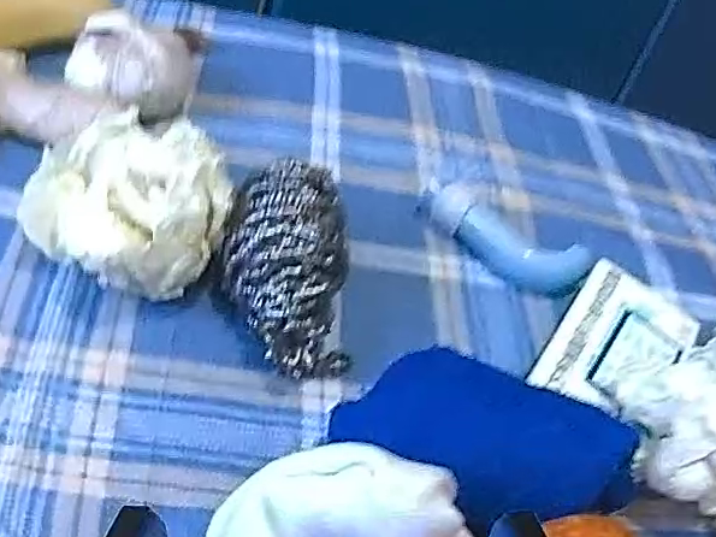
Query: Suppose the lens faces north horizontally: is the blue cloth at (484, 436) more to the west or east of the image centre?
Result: east
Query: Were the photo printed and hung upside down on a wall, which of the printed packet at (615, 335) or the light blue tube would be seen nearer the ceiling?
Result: the printed packet
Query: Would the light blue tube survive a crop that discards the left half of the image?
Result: yes
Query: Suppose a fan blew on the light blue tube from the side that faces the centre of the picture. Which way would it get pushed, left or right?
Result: right
